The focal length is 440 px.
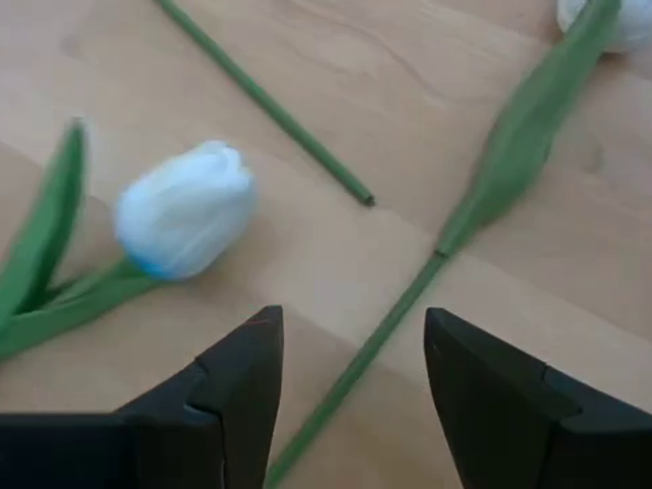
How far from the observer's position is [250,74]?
0.587ft

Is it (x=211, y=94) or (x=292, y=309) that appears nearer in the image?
(x=292, y=309)

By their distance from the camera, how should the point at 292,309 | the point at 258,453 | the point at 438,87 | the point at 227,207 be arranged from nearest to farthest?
the point at 258,453 < the point at 227,207 < the point at 292,309 < the point at 438,87

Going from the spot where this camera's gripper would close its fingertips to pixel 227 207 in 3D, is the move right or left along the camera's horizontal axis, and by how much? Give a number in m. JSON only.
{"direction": "left", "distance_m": 0.036}

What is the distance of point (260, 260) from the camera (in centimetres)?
15.3

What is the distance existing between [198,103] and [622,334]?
172mm

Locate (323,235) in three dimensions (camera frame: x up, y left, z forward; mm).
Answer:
(3, 1, 155)

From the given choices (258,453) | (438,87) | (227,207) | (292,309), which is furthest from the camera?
(438,87)

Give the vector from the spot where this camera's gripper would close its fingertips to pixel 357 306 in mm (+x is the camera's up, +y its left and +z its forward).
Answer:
(-1, -3, 37)

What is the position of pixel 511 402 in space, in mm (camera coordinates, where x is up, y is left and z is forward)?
(-25, -29, 69)

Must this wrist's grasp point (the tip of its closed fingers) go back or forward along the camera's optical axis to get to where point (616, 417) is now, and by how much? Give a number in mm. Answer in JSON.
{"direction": "back", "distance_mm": 50}

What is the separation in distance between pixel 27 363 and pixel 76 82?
11.5 cm

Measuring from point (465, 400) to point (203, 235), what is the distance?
81 mm

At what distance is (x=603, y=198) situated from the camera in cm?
15.4

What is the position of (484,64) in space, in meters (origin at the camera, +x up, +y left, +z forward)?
(0.071, -0.062, 0.174)

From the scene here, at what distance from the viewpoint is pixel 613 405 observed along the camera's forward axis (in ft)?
0.207

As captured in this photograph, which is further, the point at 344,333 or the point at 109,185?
the point at 109,185

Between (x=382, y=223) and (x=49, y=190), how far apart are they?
111 millimetres

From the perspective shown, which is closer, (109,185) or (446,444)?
(446,444)

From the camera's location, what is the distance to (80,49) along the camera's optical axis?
18.8 centimetres

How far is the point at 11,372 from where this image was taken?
0.145 metres

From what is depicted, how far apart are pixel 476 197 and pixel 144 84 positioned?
0.139 meters

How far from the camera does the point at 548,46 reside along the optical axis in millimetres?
175

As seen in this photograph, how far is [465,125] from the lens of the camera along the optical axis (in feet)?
0.545

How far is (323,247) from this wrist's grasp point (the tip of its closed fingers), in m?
0.049

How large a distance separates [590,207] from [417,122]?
67 millimetres

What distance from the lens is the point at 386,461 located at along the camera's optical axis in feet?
0.430
